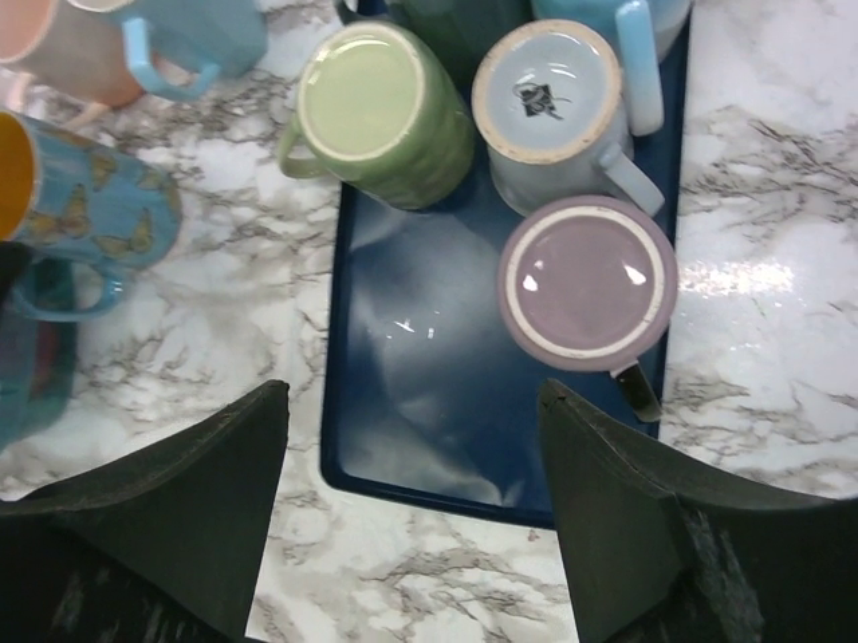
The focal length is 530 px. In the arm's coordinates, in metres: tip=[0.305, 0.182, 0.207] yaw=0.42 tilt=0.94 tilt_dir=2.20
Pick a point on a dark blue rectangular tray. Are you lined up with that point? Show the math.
Dark blue rectangular tray: pixel (431, 427)
Spot straight below the gripper: (508, 366)
Error right in the picture ≈ -0.052 m
Error up in the picture ≈ -0.040 m
Picture right, in the arm's axes = (cos(yaw), sin(yaw)) = (cos(0.42), sin(0.42)) = (0.913, 0.408)
Picture up, in the arm's axes = (-sin(yaw), cos(yaw)) = (-0.408, 0.913)
Move = error right · picture right + error up · picture up = -0.052 · (0.913, 0.408) + (-0.040) · (-0.408, 0.913) = (-0.031, -0.058) m
New position = tip + move = (0.305, 0.182) + (-0.031, -0.058) = (0.274, 0.124) m
Length of the move = √((-0.031)² + (-0.058)²) = 0.066 m
Lined up (within 0.02 m)? 0.066 ≥ 0.02, so no
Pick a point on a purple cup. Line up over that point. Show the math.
Purple cup: pixel (587, 275)
Spot straight below the gripper: (508, 366)
Error right in the picture ≈ 0.050 m
Error up in the picture ≈ 0.045 m
Picture right, in the arm's axes = (cos(yaw), sin(yaw)) = (cos(0.42), sin(0.42)) = (0.913, 0.408)
Picture up, in the arm's axes = (-sin(yaw), cos(yaw)) = (-0.408, 0.913)
Move = error right · picture right + error up · picture up = 0.050 · (0.913, 0.408) + 0.045 · (-0.408, 0.913) = (0.027, 0.061) m
New position = tip + move = (0.305, 0.182) + (0.027, 0.061) = (0.332, 0.243) m
Length of the move = √(0.027² + 0.061²) = 0.067 m
Lined up to begin with (within 0.02 m)? 0.067 ≥ 0.02, so no
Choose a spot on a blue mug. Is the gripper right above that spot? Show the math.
Blue mug: pixel (216, 39)
Spot straight below the gripper: (508, 366)
Error right in the picture ≈ -0.180 m
Error up in the picture ≈ 0.217 m
Picture right, in the arm's axes = (cos(yaw), sin(yaw)) = (cos(0.42), sin(0.42)) = (0.913, 0.408)
Picture up, in the arm's axes = (-sin(yaw), cos(yaw)) = (-0.408, 0.913)
Move = error right · picture right + error up · picture up = -0.180 · (0.913, 0.408) + 0.217 · (-0.408, 0.913) = (-0.253, 0.125) m
New position = tip + move = (0.305, 0.182) + (-0.253, 0.125) = (0.052, 0.307) m
Length of the move = √((-0.253)² + 0.125²) = 0.282 m
Lined up (within 0.02 m)? 0.282 ≥ 0.02, so no
